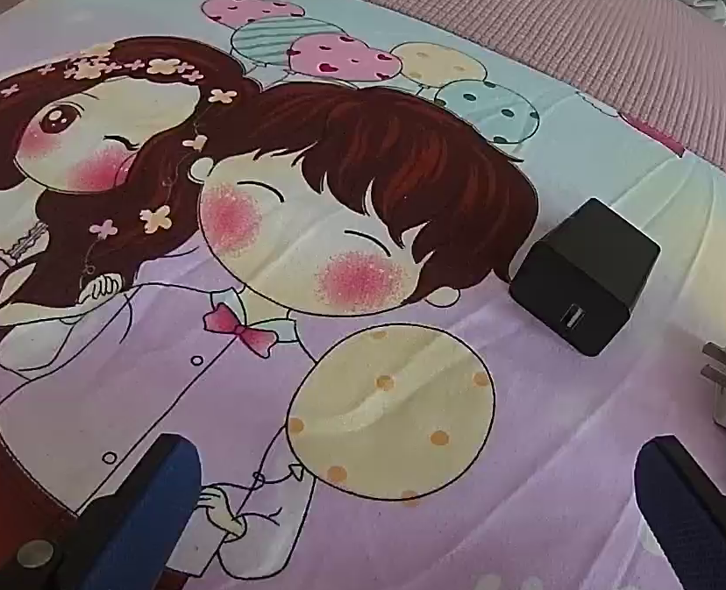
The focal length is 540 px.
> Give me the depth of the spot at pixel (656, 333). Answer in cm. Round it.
19 cm
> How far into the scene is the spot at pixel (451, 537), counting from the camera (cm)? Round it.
14 cm
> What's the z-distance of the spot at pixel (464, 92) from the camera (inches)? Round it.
11 in
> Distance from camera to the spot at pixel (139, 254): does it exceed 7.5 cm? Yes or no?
yes
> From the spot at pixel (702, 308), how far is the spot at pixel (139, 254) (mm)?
235 mm
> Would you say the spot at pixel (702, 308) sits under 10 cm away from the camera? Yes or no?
no
